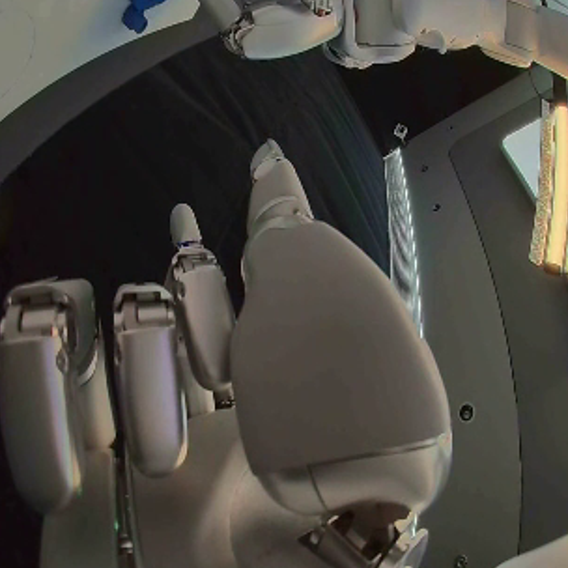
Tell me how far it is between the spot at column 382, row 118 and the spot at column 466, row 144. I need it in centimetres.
Roughly 93.3 cm in a straight line.
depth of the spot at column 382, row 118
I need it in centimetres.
243.5 cm or so.
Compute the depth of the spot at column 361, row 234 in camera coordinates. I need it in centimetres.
Roughly 159.5 cm from the viewpoint.
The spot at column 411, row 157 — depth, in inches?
Looks like 96.5 in.
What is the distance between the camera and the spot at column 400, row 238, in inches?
It's 84.9 in away.
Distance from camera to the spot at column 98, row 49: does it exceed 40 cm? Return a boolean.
False
